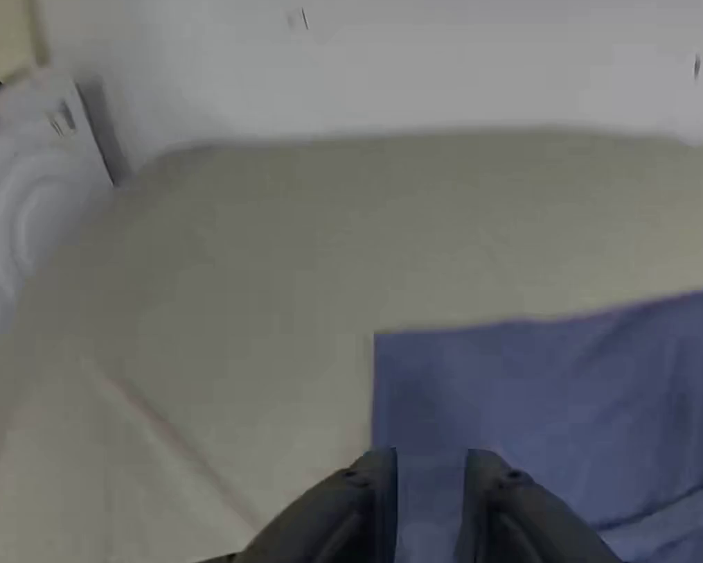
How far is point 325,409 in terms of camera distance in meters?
0.316

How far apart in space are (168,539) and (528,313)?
1.241 ft

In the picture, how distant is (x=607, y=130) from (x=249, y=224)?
0.810 m

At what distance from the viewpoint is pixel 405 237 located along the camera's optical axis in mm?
484

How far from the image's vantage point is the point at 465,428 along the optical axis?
27.8 centimetres

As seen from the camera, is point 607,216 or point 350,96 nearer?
point 607,216

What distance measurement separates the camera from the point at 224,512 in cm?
26.0

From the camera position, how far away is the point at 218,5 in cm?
76.6

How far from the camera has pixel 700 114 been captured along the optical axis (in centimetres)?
67.1

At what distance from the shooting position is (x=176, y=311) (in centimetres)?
44.5

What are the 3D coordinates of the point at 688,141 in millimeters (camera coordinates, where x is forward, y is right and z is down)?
(724, 866, -391)

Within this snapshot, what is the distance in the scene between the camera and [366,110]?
2.890ft

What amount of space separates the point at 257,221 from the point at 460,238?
11.69 inches

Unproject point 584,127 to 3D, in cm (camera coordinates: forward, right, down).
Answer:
(77.6, 53.8, -38.0)

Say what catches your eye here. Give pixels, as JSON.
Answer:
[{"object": "white cabinet", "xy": [9, 192]}]

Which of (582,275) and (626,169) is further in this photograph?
(626,169)

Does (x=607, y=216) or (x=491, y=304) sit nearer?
(x=491, y=304)

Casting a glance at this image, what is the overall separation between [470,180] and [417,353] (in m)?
0.357
